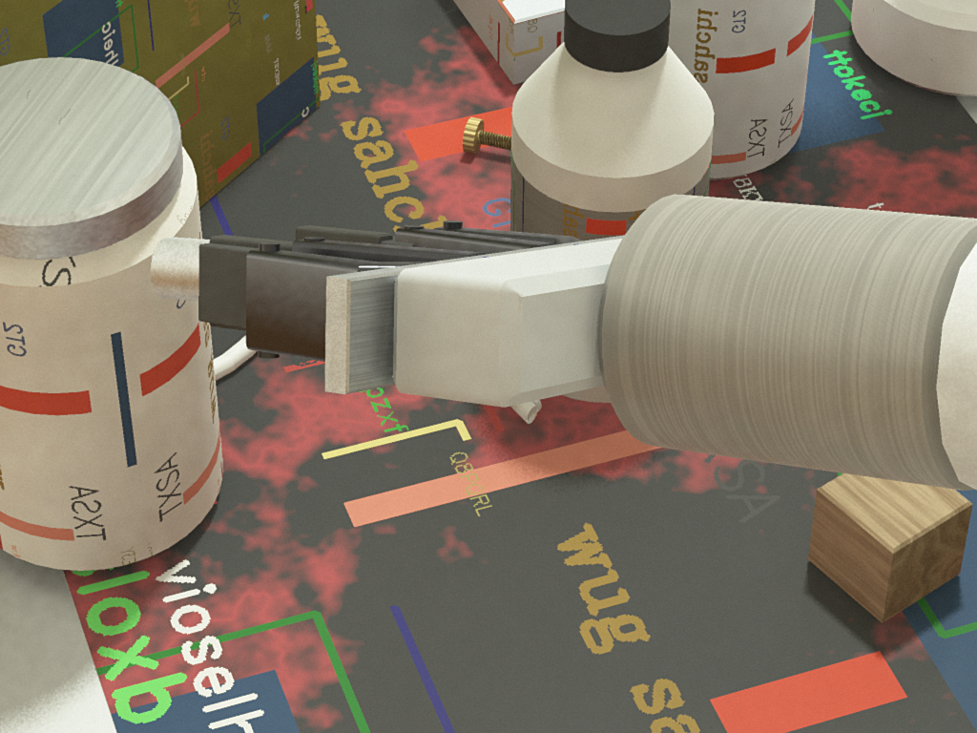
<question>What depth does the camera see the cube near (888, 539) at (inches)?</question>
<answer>29.6</answer>
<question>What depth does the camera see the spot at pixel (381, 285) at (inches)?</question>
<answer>20.8</answer>
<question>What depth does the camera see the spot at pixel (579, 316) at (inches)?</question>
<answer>20.9</answer>
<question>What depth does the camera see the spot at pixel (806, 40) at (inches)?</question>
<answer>34.9</answer>
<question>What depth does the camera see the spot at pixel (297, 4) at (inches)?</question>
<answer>35.4</answer>
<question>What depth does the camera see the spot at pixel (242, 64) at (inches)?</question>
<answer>34.9</answer>
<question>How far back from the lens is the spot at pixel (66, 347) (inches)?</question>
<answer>28.2</answer>
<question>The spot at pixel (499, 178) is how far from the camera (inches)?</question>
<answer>35.9</answer>
